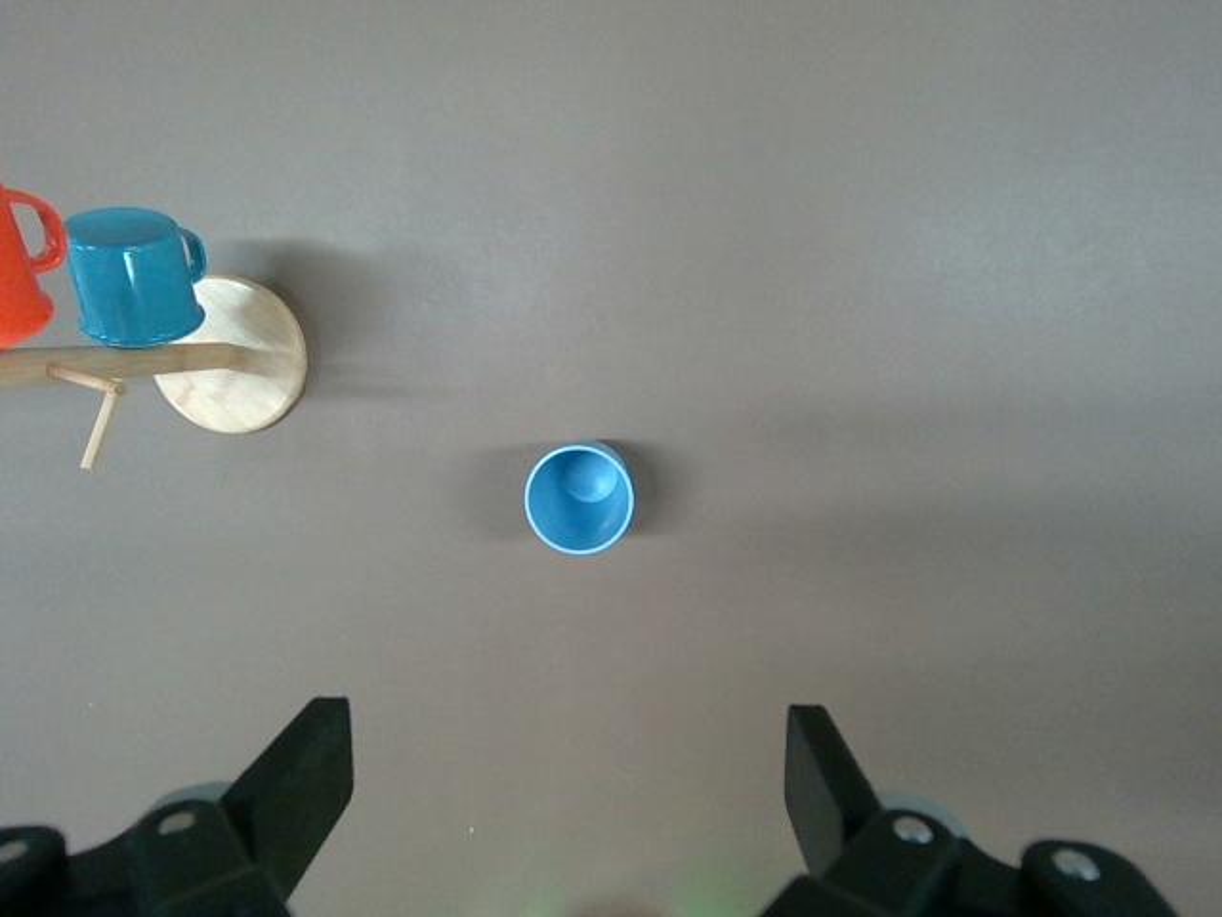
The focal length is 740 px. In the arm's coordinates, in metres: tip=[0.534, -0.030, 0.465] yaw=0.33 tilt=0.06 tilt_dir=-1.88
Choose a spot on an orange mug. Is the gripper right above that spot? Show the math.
Orange mug: at (27, 306)
Spot straight below the gripper: (622, 474)
Gap right in the image: about -0.292 m
Gap up in the image: about 0.119 m
Image right, in the arm's axes = (cos(yaw), sin(yaw)) = (cos(0.33), sin(0.33)) = (0.946, 0.324)
Image up, in the arm's axes = (-sin(yaw), cos(yaw)) = (-0.324, 0.946)
Move = gap right * image right + gap up * image up = -0.292 * (0.946, 0.324) + 0.119 * (-0.324, 0.946) = (-0.315, 0.018) m
New position = tip + move = (0.534, -0.030) + (-0.315, 0.018) = (0.219, -0.012) m
Distance to move = sqrt((-0.315)^2 + 0.018^2) = 0.316 m
Lined up (within 0.02 m)? 0.316 >= 0.02, so no
